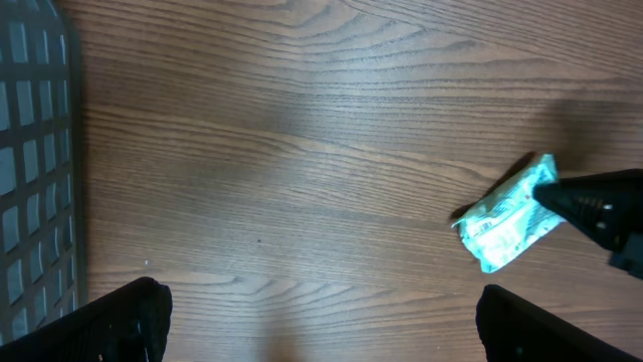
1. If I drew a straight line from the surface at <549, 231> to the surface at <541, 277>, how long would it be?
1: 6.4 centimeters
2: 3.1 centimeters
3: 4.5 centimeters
1
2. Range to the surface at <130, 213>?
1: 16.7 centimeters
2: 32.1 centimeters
2
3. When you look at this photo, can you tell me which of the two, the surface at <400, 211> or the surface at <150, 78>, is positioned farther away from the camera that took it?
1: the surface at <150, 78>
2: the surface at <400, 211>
2
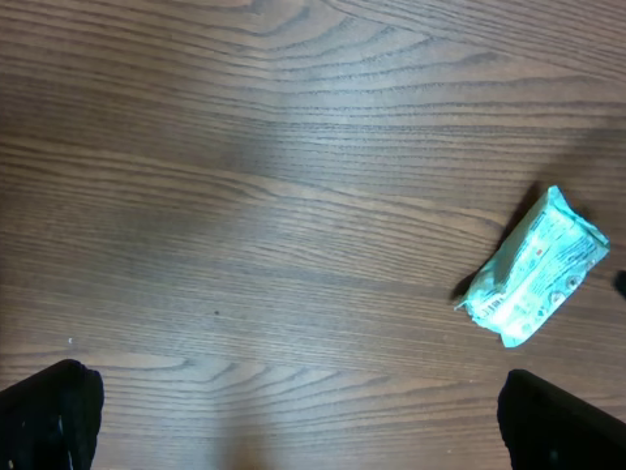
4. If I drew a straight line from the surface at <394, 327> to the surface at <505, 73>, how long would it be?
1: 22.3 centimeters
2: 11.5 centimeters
1
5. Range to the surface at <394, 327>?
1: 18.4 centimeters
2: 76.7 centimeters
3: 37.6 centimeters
3
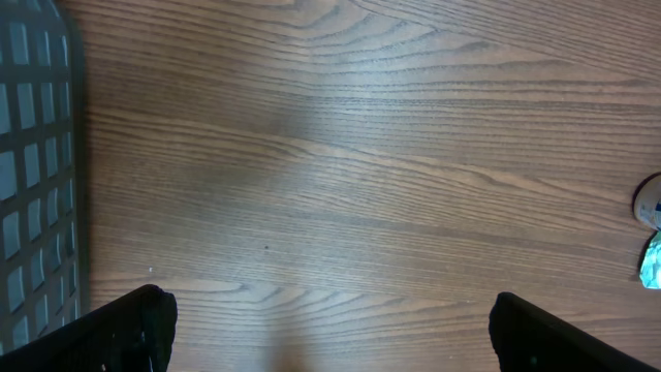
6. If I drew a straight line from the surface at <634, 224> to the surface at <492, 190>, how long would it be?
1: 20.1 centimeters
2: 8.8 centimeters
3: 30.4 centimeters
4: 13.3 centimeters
1
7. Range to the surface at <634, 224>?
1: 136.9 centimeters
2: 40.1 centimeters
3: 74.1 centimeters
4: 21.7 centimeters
2
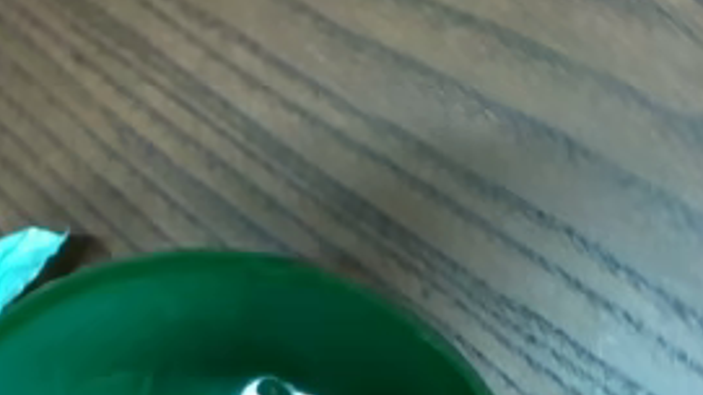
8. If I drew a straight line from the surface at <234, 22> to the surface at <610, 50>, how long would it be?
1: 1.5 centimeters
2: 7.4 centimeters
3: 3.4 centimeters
2
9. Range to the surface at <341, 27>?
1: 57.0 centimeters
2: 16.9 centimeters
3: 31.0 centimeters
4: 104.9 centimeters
2
